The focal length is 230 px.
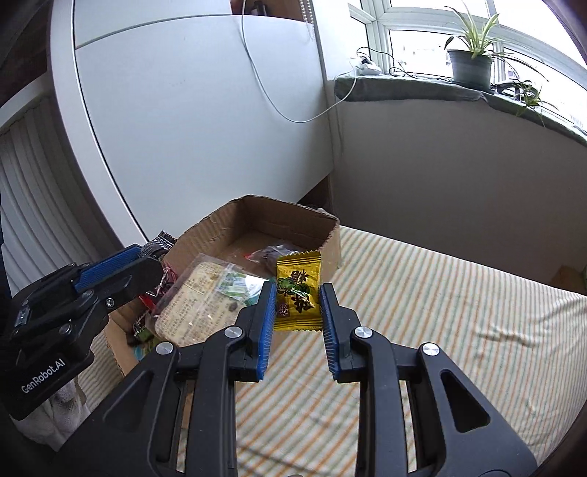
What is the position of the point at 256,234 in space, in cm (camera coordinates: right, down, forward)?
(-5.7, 0.4, 33.7)

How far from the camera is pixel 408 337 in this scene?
0.594 feet

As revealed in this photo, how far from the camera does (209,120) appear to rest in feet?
1.158

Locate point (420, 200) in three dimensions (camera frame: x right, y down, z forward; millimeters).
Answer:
(394, -99, 627)

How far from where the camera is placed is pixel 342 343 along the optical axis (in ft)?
0.238

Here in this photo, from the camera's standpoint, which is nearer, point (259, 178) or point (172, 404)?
point (172, 404)

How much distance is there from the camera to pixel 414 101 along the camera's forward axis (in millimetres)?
466

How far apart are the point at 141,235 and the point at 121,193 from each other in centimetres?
7.6

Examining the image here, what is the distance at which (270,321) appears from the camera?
92 mm

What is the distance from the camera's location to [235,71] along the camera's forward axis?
35.1cm

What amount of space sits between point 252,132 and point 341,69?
0.461 meters

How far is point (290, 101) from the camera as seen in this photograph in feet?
1.647

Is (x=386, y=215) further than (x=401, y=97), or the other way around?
(x=386, y=215)

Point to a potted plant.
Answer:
[471, 62]

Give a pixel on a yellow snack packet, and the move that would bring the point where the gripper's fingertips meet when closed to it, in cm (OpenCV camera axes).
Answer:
(298, 294), offset (0.1, -0.4, -1.3)

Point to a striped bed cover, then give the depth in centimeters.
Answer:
(440,312), 19.0 centimeters

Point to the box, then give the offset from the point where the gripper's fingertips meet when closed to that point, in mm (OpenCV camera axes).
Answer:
(257, 217), offset (-57, -59, 203)

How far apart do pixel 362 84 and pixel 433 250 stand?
587 millimetres

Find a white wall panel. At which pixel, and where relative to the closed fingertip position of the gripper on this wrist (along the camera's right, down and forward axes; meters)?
[202,110], offset (-0.164, -0.251, 0.205)

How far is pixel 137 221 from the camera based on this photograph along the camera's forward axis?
0.972 feet
